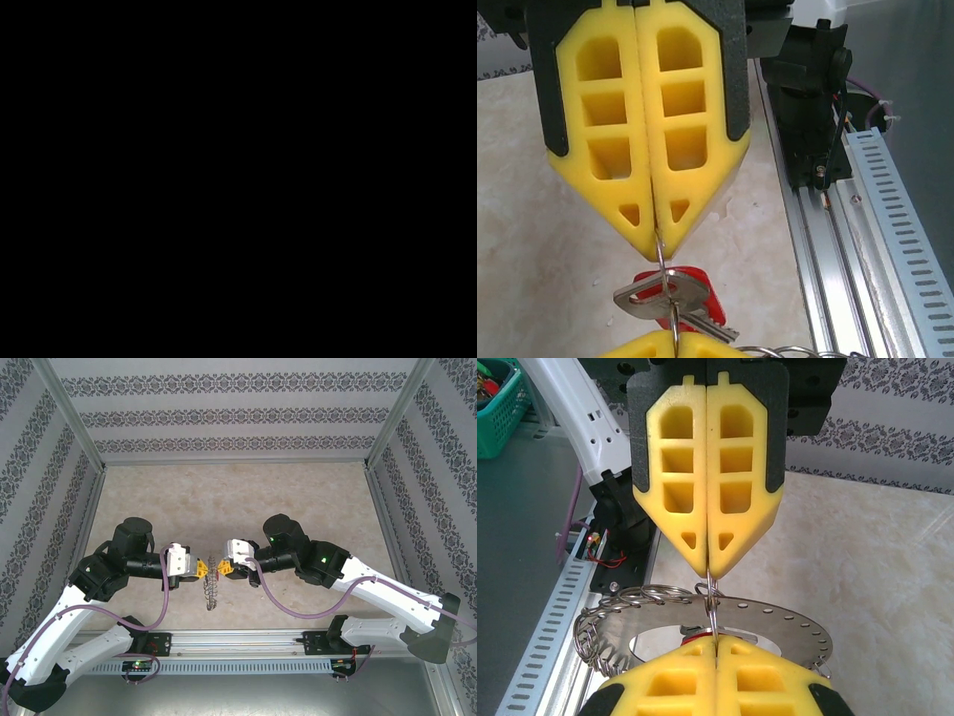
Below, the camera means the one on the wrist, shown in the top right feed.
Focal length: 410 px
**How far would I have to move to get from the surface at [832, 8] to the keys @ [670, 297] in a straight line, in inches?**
I get 14.4 in.

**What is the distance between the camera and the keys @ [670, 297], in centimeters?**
I'd say 11.4 cm.

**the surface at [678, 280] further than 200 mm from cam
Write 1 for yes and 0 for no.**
0

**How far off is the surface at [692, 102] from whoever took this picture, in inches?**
Roughly 4.2 in from the viewpoint.

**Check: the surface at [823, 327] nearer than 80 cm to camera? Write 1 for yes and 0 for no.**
1

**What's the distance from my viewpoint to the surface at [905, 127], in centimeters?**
About 52.5 cm from the camera.

